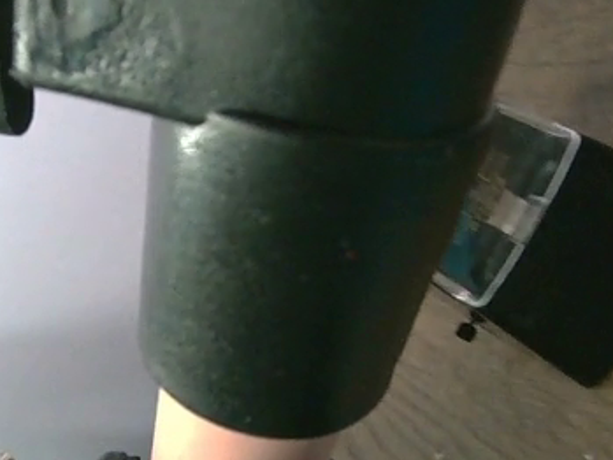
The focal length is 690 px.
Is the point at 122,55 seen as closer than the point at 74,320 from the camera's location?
Yes

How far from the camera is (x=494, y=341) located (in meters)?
0.359

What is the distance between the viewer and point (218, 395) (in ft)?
0.201

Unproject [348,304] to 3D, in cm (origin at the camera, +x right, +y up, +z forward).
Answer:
(0.3, -0.6, 5.8)

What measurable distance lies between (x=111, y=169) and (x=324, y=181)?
0.657 metres

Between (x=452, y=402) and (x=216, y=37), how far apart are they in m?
0.341

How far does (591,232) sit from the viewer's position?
0.925 ft

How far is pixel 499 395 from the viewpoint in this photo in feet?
1.113

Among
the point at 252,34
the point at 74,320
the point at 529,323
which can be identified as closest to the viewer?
the point at 252,34

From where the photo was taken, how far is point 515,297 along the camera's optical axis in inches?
11.02

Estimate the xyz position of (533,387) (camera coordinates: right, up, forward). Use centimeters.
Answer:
(10.2, -7.2, 32.6)

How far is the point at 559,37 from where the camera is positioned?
431 millimetres

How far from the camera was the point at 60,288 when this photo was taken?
673 millimetres

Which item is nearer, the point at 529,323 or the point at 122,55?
the point at 122,55

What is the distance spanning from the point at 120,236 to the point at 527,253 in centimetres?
49.5

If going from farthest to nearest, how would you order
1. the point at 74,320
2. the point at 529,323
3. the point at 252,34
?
the point at 74,320
the point at 529,323
the point at 252,34

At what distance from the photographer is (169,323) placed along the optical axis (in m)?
0.061

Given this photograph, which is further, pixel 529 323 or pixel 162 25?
pixel 529 323

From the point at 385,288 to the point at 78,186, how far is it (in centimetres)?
65.1

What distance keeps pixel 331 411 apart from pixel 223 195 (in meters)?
0.024

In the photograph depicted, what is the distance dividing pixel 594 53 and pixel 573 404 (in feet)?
0.653

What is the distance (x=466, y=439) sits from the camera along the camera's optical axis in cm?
34.4

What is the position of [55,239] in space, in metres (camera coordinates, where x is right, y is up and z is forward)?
(-0.253, -0.009, 0.663)
